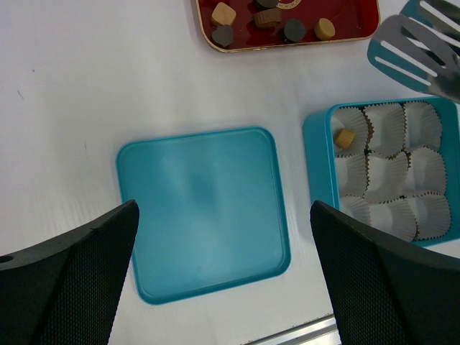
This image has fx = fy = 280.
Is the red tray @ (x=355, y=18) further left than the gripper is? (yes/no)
no
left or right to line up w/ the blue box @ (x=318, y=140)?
Right, as far as I can tell.
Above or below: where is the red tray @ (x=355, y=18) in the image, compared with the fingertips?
The red tray @ (x=355, y=18) appears above the fingertips in the image.
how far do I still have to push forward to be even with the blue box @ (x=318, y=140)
16.0 cm ahead.
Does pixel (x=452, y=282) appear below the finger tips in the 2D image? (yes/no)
Yes.
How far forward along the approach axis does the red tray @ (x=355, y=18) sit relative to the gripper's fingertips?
Approx. 32.0 cm.
